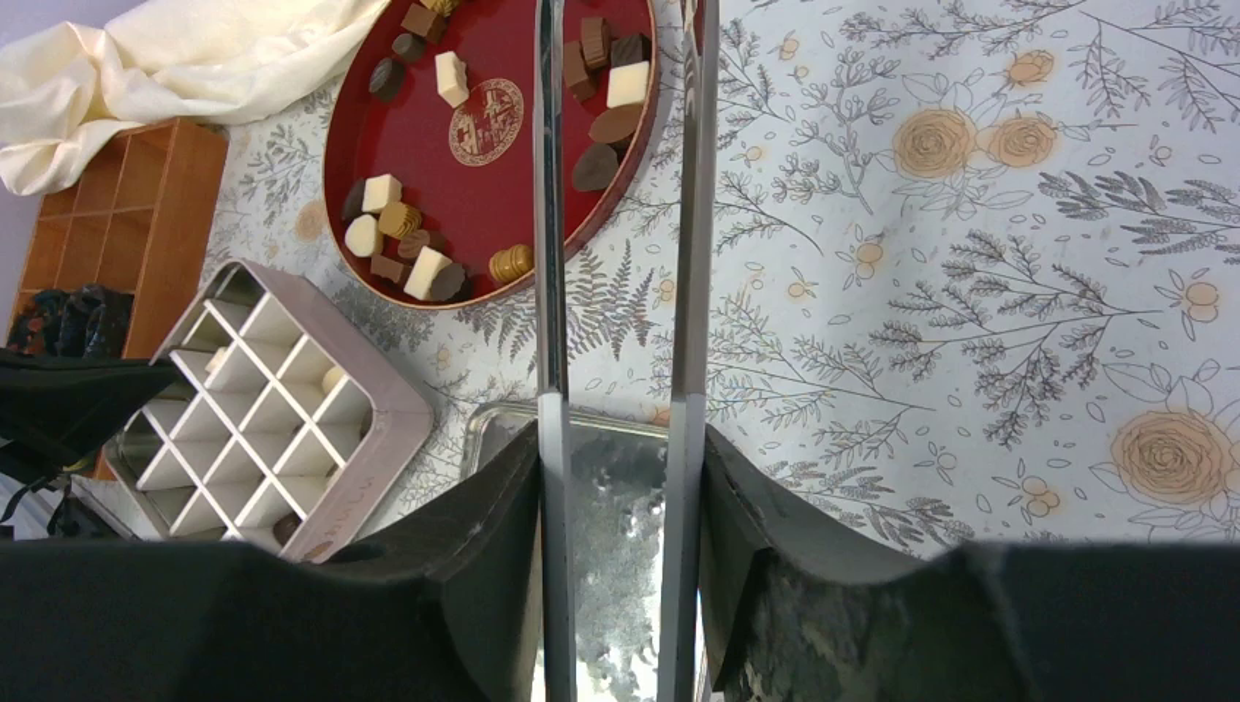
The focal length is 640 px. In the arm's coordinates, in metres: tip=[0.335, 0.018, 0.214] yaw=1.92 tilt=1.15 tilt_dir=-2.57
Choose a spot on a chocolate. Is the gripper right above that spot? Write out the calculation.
Chocolate: pixel (595, 168)
Where the gripper would land: (803, 471)
Gap right in the picture ≈ -0.112 m
Gap up in the picture ≈ 0.189 m
Picture right, in the arm's axes = (cos(yaw), sin(yaw)) = (cos(1.92), sin(1.92)) = (-0.342, 0.940)
Picture up, in the arm's axes = (-sin(yaw), cos(yaw)) = (-0.940, -0.342)
Move = gap right × picture right + gap up × picture up = -0.112 × (-0.342, 0.940) + 0.189 × (-0.940, -0.342) = (-0.139, -0.170) m
Goal = tip + move = (0.335, 0.018) + (-0.139, -0.170) = (0.196, -0.152) m
Length of the move = √((-0.139)² + (-0.170)²) = 0.220 m
Lined up (within 0.02 m)? 0.220 ≥ 0.02, so no
